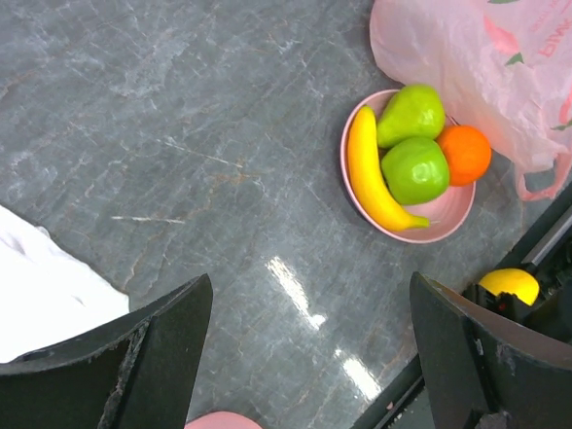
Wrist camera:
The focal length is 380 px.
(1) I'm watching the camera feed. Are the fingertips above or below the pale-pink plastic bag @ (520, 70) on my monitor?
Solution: below
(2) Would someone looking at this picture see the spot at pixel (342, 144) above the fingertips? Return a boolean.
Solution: true
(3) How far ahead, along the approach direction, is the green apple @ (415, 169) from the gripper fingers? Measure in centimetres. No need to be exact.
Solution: approx. 24 centimetres
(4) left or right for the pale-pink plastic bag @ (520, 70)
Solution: right
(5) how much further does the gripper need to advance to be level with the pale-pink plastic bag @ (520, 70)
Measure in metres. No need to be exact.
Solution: approx. 0.32 metres
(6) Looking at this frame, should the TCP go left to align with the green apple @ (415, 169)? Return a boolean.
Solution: false
